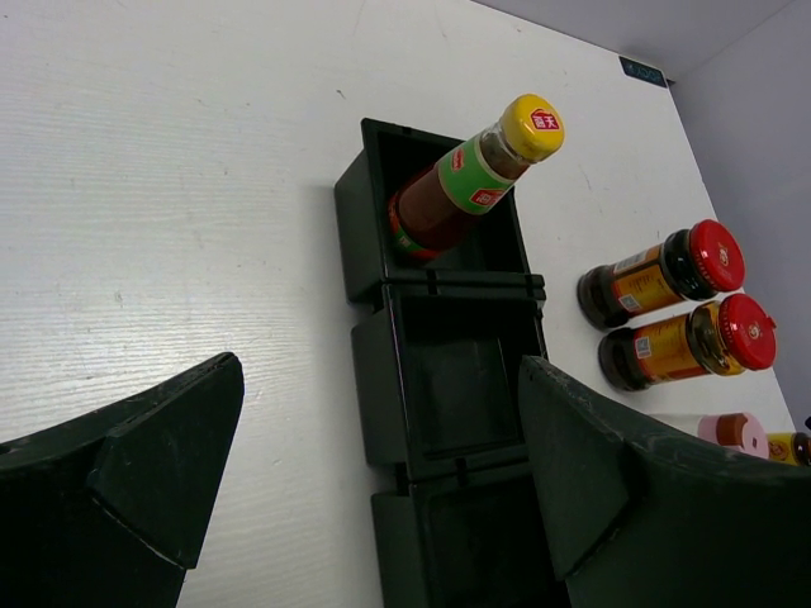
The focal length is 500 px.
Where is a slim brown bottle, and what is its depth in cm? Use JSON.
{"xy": [437, 208], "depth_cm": 29.9}
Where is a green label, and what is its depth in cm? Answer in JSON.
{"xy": [472, 184], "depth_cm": 27.7}
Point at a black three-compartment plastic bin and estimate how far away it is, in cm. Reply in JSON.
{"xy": [449, 332], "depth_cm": 41.7}
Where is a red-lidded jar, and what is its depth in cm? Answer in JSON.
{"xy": [700, 265], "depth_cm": 40.8}
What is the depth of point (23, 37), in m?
0.325
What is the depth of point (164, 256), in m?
0.329
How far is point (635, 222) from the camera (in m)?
0.615
